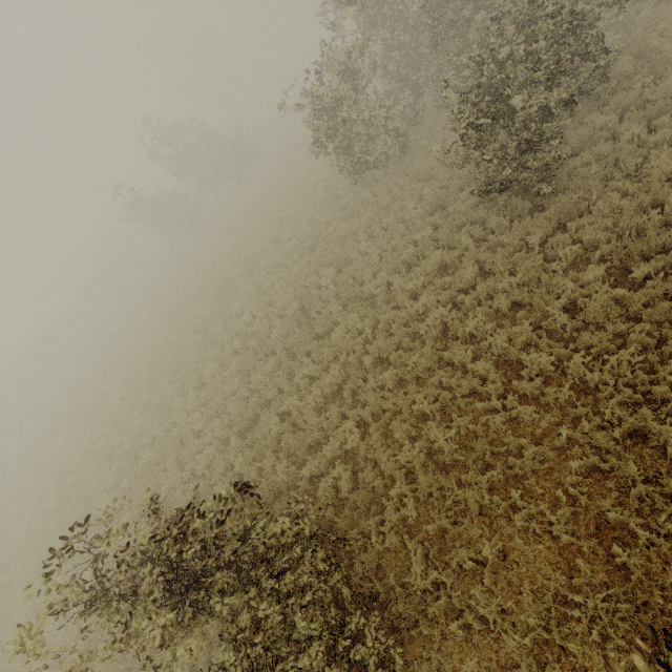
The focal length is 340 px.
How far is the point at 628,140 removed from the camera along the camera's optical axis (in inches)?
362

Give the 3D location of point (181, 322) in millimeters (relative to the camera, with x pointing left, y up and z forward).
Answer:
(8441, 715, 18312)

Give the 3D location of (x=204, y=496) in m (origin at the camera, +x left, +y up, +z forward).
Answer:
(3.90, -4.74, 9.95)

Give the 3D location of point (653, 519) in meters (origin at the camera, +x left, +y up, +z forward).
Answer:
(-4.79, -2.76, 5.06)

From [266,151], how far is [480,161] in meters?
26.0

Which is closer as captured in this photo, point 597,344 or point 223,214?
point 597,344

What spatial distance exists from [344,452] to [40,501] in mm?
16495

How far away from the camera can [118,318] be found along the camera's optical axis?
25.0m

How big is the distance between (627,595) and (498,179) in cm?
864

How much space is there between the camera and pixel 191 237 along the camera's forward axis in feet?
87.3

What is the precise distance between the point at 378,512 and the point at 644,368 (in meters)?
5.86

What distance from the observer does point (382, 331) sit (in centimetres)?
1027

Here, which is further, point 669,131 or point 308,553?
point 669,131

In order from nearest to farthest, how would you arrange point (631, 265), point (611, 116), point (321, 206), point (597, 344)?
point (597, 344) < point (631, 265) < point (611, 116) < point (321, 206)

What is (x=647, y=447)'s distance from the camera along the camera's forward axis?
555cm

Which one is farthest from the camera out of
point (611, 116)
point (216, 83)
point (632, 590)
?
point (216, 83)

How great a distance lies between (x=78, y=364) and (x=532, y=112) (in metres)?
28.9

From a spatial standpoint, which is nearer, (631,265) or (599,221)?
(631,265)

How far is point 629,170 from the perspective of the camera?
28.3 feet

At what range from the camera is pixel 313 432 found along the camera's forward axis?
30.1 feet

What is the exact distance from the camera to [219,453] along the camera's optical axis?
1109cm

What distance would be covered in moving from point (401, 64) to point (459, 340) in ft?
43.1

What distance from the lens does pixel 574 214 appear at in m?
8.56
